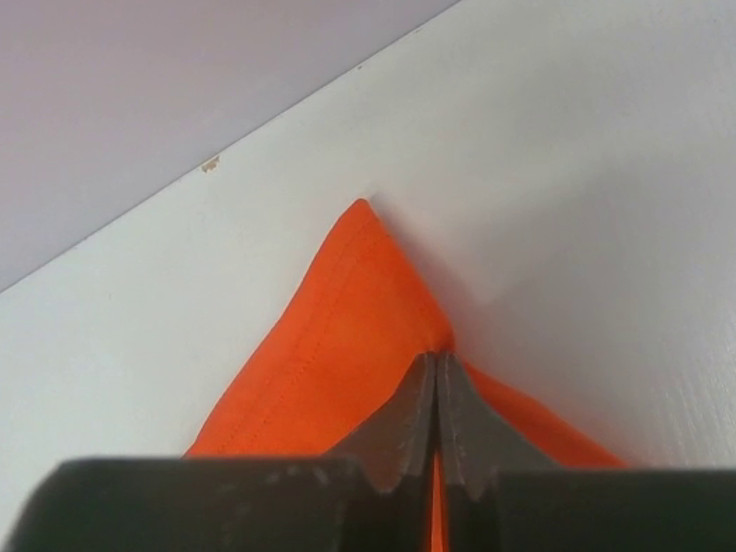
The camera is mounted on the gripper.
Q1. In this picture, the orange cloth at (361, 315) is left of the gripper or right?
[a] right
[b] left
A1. b

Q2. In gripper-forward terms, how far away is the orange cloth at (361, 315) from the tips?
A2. 2.5 centimeters

